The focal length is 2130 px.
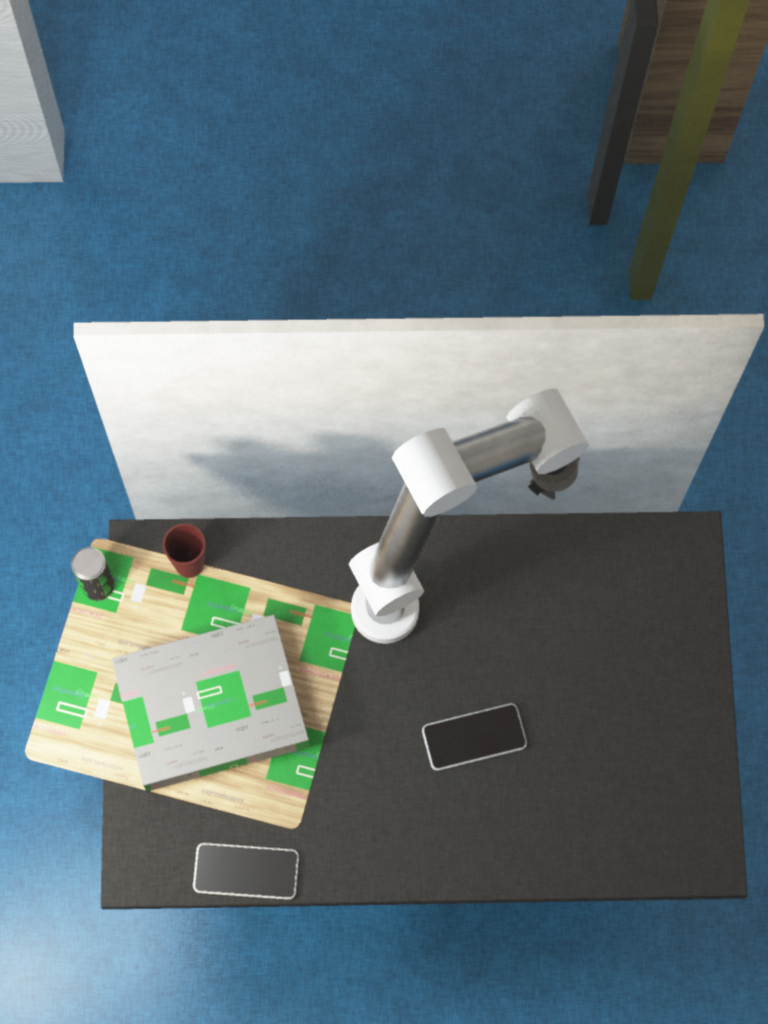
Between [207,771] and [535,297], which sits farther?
[535,297]

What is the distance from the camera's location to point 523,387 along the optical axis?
3.37m

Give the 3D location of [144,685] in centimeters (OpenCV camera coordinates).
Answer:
(-37.4, 27.1, 331.6)

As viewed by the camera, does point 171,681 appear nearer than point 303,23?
Yes

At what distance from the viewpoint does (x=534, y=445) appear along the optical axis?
9.514ft

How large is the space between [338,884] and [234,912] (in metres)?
0.69

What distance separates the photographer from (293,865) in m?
3.28

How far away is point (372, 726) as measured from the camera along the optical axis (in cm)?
335.9

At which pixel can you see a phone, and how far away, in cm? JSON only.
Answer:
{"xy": [474, 737], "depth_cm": 334.7}

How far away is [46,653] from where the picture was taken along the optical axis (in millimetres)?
4066

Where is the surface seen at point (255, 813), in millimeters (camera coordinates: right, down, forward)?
(-200, 470, 3314)

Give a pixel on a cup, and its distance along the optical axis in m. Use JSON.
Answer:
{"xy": [185, 549], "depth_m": 3.427}

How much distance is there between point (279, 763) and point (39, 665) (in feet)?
2.88

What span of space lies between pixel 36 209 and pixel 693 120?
1455 mm

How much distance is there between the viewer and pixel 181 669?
10.905 ft

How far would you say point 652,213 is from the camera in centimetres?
396.3

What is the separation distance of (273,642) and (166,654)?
0.553 feet

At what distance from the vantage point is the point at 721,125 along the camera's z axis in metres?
4.23

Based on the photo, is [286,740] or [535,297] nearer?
[286,740]
